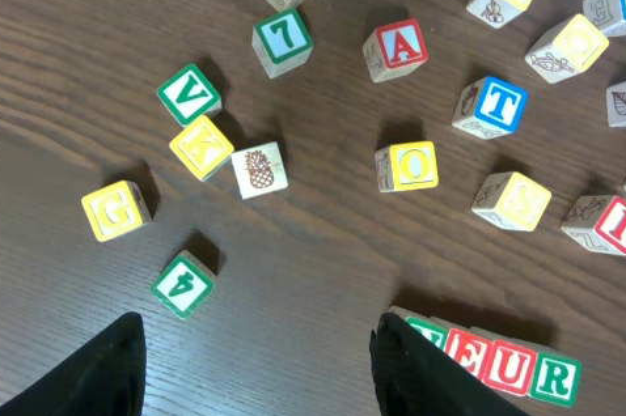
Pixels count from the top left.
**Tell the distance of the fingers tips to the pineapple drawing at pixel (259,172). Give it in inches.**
7.0 inches

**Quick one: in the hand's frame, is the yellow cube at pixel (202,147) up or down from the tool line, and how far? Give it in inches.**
0.9 inches down

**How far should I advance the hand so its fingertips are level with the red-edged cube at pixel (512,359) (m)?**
0.124 metres

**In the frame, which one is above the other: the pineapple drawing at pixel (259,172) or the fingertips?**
the pineapple drawing at pixel (259,172)

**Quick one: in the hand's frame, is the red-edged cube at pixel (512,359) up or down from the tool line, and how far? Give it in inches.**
5.8 inches down

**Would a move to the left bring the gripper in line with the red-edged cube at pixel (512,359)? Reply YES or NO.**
NO

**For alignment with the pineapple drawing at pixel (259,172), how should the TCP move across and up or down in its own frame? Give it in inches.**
0.1 inches to the right, 1.4 inches down

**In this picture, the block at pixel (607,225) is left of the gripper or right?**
right

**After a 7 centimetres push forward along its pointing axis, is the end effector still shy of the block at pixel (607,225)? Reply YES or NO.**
YES

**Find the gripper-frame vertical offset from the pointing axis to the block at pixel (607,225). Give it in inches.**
2.9 inches down

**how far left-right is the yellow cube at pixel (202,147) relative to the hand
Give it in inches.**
1.3 inches to the left

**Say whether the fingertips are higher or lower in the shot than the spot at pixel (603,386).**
higher

